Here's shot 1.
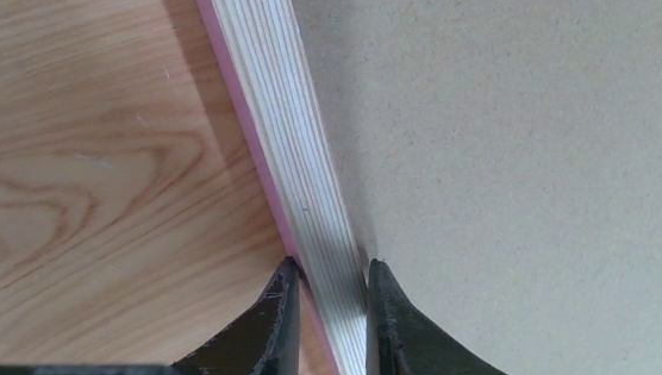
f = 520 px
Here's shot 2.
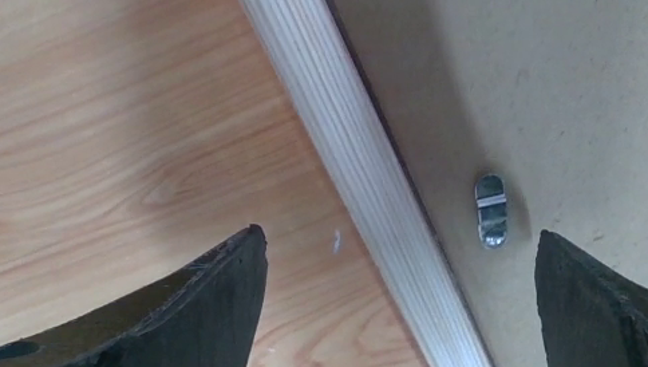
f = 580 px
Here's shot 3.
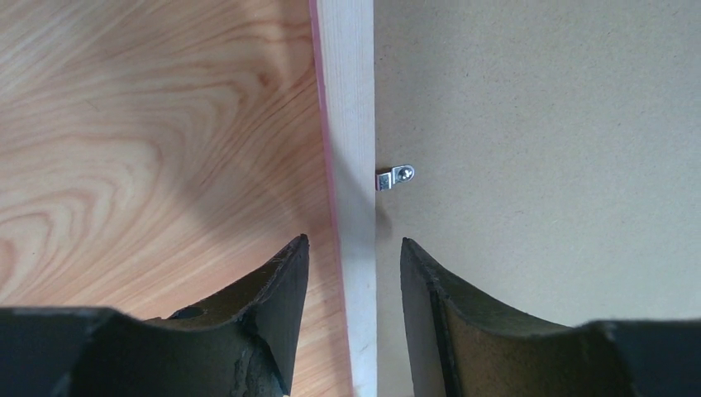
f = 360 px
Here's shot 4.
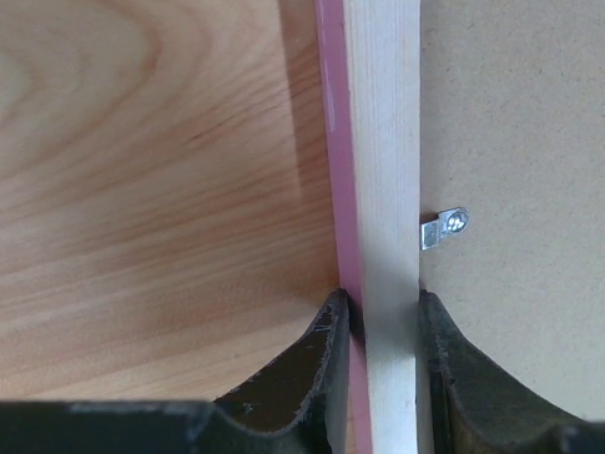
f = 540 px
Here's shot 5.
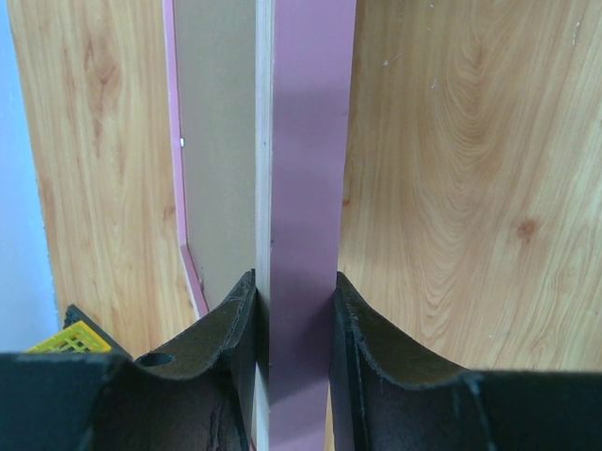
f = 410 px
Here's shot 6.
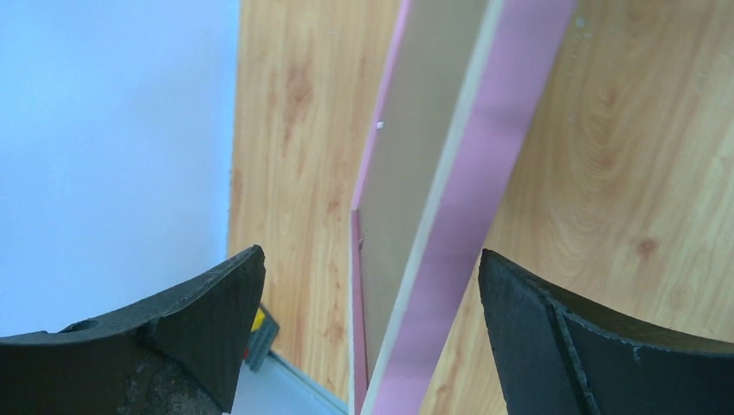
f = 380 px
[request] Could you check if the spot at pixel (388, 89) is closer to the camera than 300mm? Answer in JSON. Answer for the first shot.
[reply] {"estimate": true}
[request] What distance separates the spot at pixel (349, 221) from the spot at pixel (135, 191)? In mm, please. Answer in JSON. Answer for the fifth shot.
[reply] {"estimate_mm": 262}
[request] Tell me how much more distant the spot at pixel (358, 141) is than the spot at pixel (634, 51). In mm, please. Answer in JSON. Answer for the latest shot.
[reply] {"estimate_mm": 178}
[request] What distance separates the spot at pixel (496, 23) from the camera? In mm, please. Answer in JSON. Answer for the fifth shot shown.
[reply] {"estimate_mm": 270}
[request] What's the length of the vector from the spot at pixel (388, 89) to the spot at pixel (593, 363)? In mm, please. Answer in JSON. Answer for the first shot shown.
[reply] {"estimate_mm": 193}
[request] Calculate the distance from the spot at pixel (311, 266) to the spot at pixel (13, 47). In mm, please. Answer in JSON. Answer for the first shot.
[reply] {"estimate_mm": 86}
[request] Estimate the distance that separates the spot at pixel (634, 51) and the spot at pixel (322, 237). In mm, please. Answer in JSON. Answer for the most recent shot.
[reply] {"estimate_mm": 406}
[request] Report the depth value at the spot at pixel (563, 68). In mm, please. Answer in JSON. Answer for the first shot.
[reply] {"estimate_mm": 160}
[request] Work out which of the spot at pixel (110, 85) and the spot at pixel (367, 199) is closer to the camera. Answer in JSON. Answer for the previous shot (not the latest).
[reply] {"estimate": "spot at pixel (367, 199)"}
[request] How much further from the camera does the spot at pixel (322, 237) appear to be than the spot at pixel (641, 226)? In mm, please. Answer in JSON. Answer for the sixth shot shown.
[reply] {"estimate_mm": 227}
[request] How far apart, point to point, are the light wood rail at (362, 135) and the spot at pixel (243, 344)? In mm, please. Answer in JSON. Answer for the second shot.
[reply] {"estimate_mm": 56}
